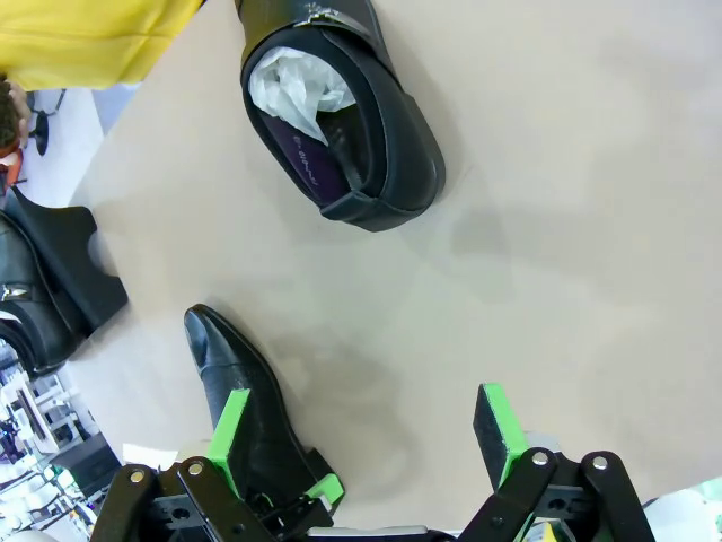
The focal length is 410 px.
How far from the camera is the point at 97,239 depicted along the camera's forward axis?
0.510 m

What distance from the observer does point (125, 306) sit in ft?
1.717

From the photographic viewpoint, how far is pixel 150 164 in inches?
16.15

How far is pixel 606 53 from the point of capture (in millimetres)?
195

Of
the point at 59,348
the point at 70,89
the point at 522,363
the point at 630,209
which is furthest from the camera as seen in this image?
the point at 70,89

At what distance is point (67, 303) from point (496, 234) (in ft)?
1.751

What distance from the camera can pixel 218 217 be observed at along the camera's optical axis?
38.2 cm

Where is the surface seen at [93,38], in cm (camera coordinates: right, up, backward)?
(-36.5, 32.6, -40.2)

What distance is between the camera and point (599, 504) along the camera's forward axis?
0.240 ft

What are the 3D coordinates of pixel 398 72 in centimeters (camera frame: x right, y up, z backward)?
(2.6, 14.4, -26.2)

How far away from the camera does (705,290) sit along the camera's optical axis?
20.5 centimetres

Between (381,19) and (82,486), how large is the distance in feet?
10.338

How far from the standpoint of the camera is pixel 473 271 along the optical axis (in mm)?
282

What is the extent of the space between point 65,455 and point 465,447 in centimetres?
321.3

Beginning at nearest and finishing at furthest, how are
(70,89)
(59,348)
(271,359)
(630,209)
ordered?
1. (630,209)
2. (271,359)
3. (59,348)
4. (70,89)

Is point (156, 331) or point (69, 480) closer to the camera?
point (156, 331)

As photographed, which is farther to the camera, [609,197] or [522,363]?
[522,363]

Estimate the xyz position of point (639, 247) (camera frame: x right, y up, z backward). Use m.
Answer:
(0.179, 0.020, -0.222)

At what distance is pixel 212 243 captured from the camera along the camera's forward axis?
396 mm

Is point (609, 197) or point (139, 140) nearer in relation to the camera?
point (609, 197)

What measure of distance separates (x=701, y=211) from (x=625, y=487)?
0.711 ft

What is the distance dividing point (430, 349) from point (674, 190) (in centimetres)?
21.5

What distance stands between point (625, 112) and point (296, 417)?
0.403m
